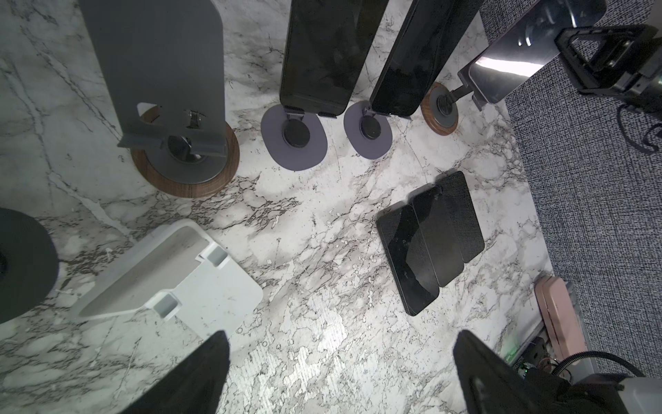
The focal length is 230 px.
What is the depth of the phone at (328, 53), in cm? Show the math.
Physical span ~ 7.1 cm
Edges: (285, 48), (365, 59)
Span in pixels = sqrt((365 - 285)**2 + (59 - 48)**2) = 81 px
Depth = focal length * physical span / span in pixels = 230 * 7.1 / 81 = 20.2 cm
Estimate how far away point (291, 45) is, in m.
0.187
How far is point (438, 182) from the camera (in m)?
0.396
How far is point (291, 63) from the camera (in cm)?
19.8
